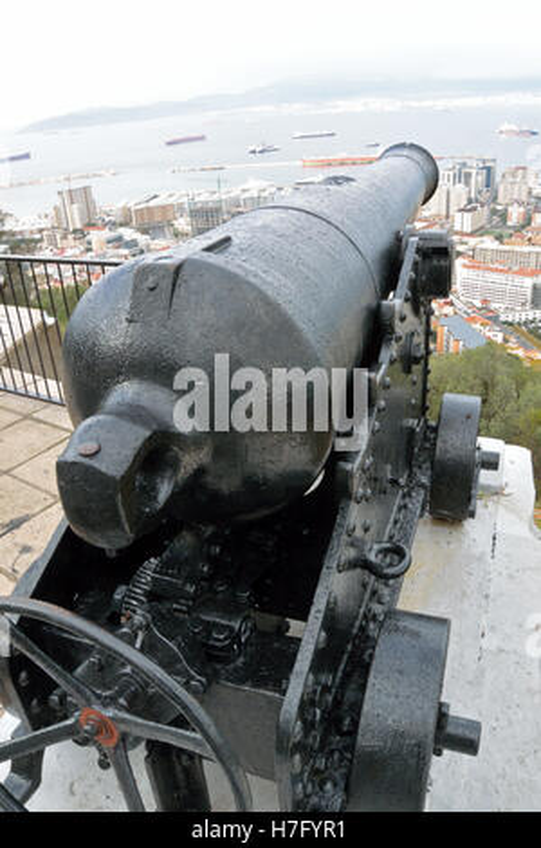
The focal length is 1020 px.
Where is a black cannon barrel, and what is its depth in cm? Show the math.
Location: (235, 314)
Edge pixels: (69, 520), (419, 148)
Span in pixels = √((419 − 69)² + (520 − 148)²) = 511 px
True span ≈ 190.0 cm
Distance from the camera = focal length × true span ÷ span in pixels = 1020 × 190.0 ÷ 511 = 379.3 cm
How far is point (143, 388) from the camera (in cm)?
369.3
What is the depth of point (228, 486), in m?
3.916
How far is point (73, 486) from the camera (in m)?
3.405
